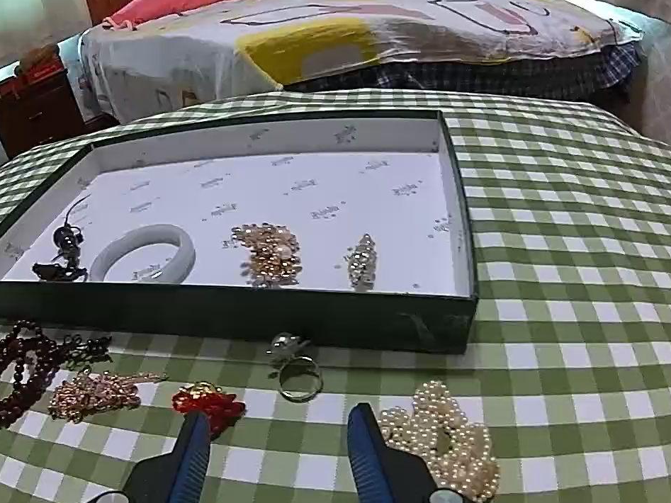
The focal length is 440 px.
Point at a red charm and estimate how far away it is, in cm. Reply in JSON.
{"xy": [221, 407], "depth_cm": 17.2}
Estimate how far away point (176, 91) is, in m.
0.76
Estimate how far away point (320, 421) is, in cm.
17.0
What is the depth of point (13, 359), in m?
0.23
